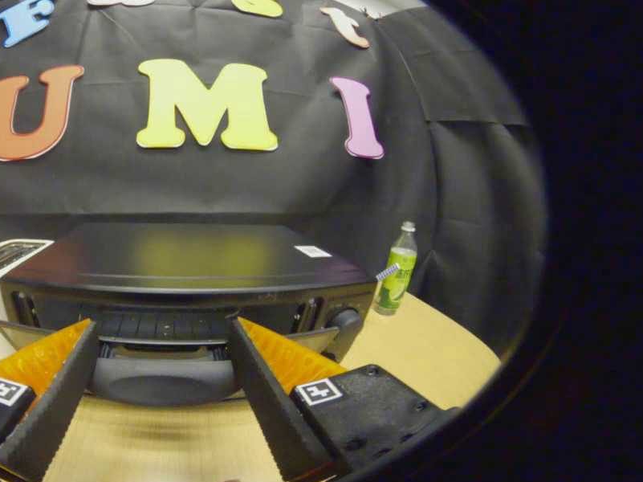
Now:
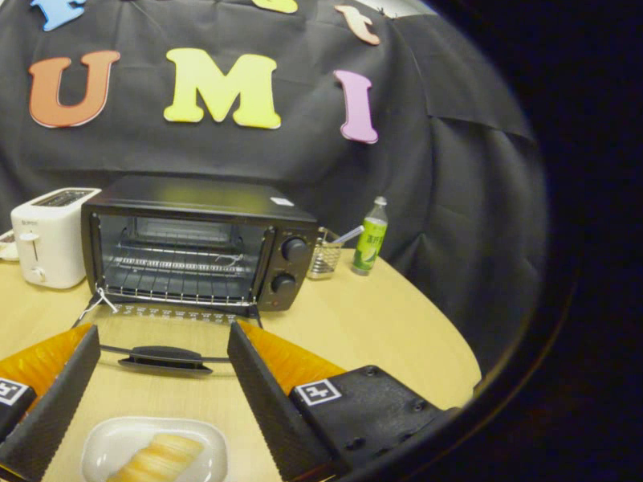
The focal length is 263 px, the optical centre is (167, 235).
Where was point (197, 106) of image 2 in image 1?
[177, 127]
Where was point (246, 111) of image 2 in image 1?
[235, 130]
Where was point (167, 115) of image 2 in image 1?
[140, 140]
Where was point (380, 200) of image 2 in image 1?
[408, 226]
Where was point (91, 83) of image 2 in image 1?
[50, 105]
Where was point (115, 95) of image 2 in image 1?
[78, 118]
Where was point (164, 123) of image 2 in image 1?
[138, 150]
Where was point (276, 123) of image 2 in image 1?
[272, 143]
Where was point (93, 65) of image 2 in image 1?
[53, 83]
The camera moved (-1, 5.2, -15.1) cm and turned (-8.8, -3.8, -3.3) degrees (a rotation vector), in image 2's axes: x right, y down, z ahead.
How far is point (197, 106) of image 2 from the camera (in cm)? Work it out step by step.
Same point in image 1: (177, 127)
Lens distortion: too large to triangulate
Estimated depth ≈ 66.7 cm
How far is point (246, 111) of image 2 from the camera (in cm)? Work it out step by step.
Same point in image 1: (235, 130)
Lens distortion: too large to triangulate
Estimated depth ≈ 66.1 cm
